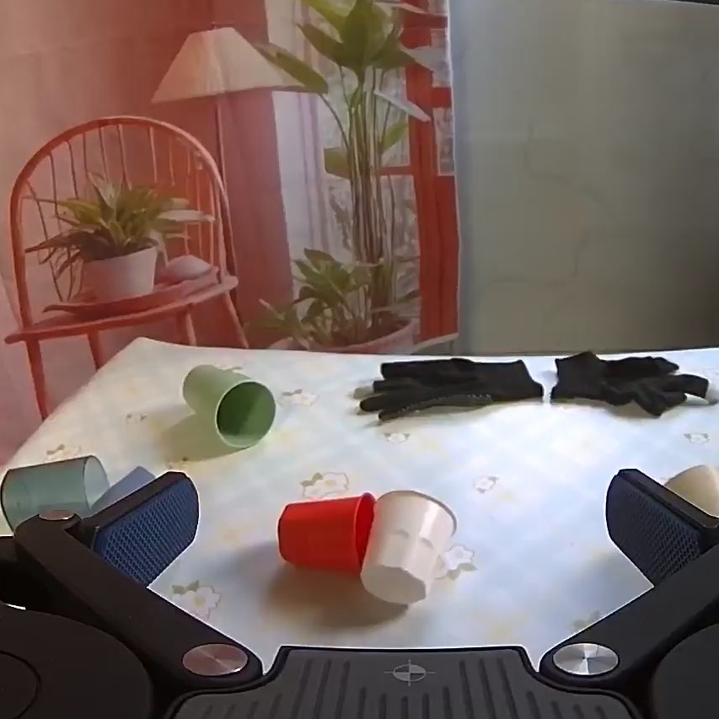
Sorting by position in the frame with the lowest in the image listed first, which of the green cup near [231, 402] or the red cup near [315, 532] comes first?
the red cup

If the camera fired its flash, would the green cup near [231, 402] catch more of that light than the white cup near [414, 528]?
no

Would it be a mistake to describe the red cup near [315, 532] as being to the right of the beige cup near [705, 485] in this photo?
yes

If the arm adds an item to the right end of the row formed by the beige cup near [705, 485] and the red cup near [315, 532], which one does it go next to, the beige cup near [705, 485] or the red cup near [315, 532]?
the beige cup

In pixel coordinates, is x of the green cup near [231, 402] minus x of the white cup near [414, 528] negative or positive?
negative

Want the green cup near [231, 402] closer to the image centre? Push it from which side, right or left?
left

